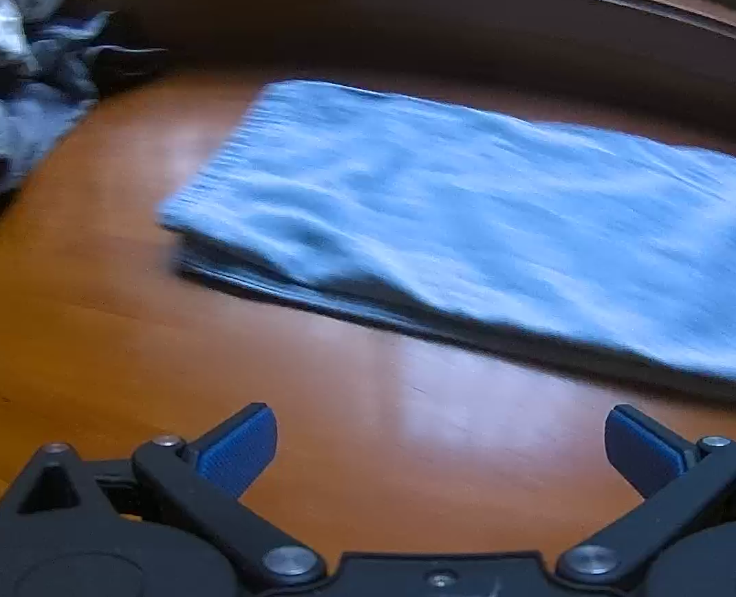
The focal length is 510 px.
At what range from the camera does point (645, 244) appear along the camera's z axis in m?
0.264

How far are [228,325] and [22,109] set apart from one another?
31.8 centimetres

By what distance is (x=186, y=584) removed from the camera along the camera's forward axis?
0.056 metres

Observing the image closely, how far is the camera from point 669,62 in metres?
0.339

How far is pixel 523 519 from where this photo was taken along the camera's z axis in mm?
187

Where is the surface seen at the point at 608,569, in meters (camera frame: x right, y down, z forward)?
(0.030, 0.036, 0.055)

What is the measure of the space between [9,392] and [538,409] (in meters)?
0.278

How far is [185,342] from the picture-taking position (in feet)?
0.816

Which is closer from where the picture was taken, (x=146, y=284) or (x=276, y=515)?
(x=276, y=515)

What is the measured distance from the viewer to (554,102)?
0.366 m

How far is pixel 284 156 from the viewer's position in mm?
316

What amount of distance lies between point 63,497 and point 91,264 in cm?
23.4

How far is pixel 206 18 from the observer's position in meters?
0.405

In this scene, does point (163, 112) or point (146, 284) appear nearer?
point (146, 284)

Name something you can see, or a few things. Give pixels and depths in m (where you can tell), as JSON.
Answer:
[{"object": "dark wooden window sill", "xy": [498, 3]}, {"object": "round wooden table", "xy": [85, 341], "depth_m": 0.251}]

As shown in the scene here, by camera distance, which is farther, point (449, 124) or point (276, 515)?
point (449, 124)

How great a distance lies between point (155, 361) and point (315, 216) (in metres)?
0.116

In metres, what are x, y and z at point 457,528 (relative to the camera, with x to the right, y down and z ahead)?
(0.033, 0.091, 0.187)
